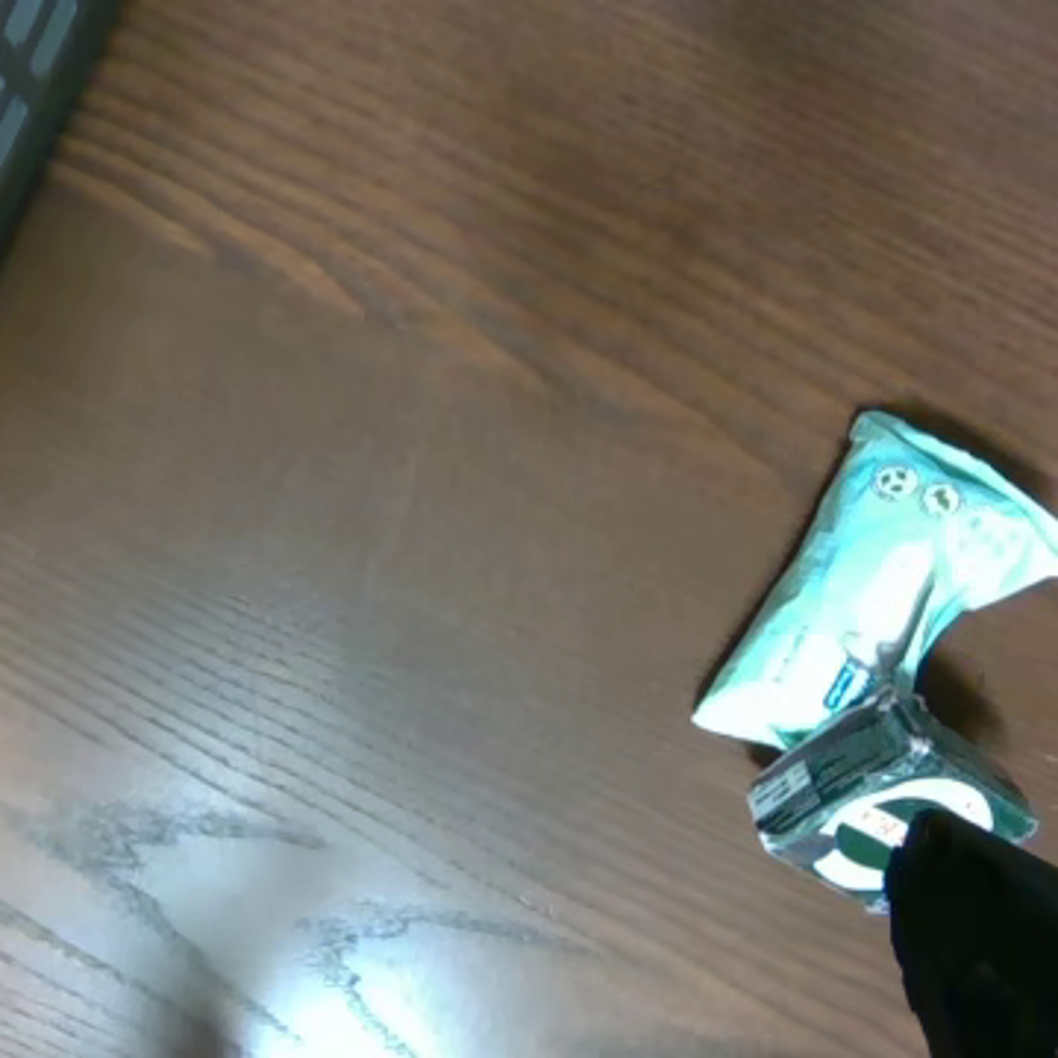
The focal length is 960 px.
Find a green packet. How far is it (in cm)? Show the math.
Position in the image: (886, 765)
Endpoints: (788, 863), (977, 750)
Apparent span = √((977 - 788)² + (863 - 750)²) = 220 px
Real span ≈ 6.9 cm
Depth = focal length · real span / apparent span = 960 · 6.9 / 220 = 30.1 cm
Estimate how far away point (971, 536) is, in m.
0.309
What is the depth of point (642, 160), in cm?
33.6
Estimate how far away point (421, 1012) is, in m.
0.346
